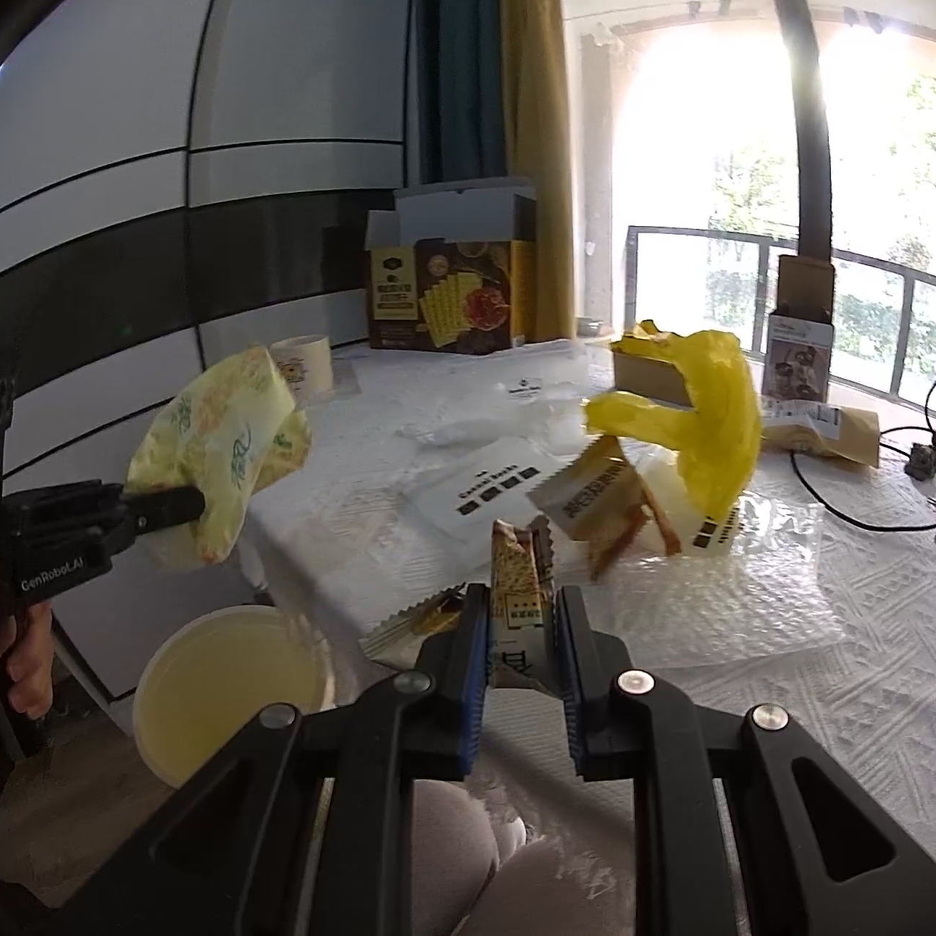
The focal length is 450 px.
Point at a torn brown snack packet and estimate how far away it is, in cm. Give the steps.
Location: (600, 502)
Endpoints: (569, 538), (647, 490)
Size in pixels = √((647 - 569)² + (538 - 490)²) = 92 px
True size ≈ 5.3 cm
Distance from the camera = focal length · true size / size in pixels = 450 · 5.3 / 92 = 25.9 cm
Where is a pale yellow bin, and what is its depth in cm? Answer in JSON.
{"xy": [238, 659], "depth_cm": 40.0}
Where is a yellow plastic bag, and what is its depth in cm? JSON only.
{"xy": [713, 437], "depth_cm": 28.4}
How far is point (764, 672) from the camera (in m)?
0.18
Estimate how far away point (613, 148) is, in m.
1.91
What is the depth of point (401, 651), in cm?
12.8
